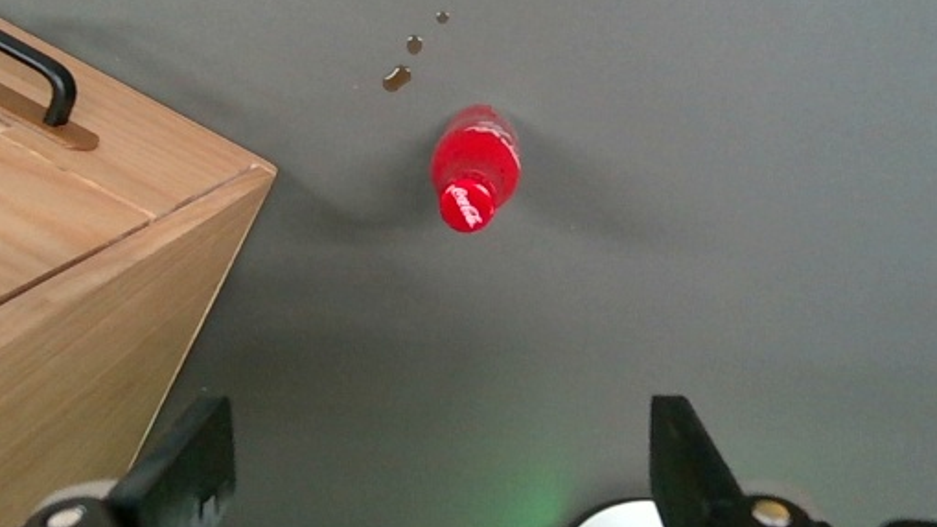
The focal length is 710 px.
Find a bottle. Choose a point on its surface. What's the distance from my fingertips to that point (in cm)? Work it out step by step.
Where the fingertips would meet: at (433, 410), depth ≈ 15.5 cm
Bottle: at (477, 166), depth ≈ 37.3 cm
Ahead = object depth - fingertip depth = 37.3 - 15.5 = 21.8 cm
Right of the fingertips ≈ 0.9 cm
Down from the fingertips ≈ -5.3 cm
Straight-line distance = sqrt(ahead^2 + right^2 + down^2) = sqrt(21.8^2 + 0.9^2 + (-5.3)^2) = 22.5 cm
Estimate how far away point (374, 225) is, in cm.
53.6
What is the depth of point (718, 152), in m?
0.521
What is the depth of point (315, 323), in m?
0.554
